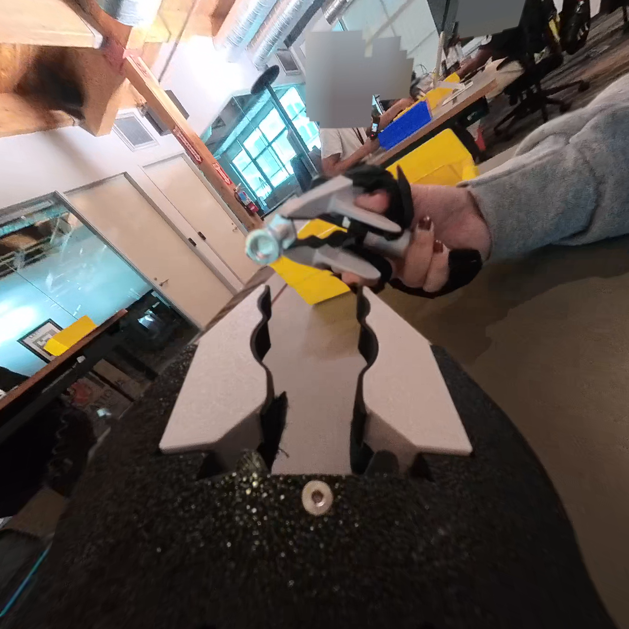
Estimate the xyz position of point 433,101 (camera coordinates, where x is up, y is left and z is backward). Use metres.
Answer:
(1.346, -0.751, -1.670)

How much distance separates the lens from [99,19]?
265.6cm

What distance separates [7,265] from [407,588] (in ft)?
14.194

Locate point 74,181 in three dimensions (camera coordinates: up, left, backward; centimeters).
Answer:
(169.0, 303.4, -334.2)

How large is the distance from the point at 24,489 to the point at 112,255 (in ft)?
10.358

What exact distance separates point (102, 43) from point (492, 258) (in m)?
4.504

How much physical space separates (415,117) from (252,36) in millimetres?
4083

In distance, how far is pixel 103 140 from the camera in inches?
146.30

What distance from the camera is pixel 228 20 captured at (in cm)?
362.9

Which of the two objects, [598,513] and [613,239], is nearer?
[598,513]

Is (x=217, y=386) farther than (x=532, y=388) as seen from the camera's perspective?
No

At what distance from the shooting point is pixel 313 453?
0.224 metres

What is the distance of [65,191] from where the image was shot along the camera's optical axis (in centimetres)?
323.2

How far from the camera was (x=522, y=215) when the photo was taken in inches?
7.94

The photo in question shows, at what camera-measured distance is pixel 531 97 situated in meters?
2.324

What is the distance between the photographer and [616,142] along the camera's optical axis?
175 mm

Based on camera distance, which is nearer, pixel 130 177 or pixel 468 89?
pixel 468 89

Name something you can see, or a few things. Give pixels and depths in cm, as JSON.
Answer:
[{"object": "blue bin", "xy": [405, 124], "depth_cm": 147.9}, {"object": "table", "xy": [510, 374], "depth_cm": 17.6}]
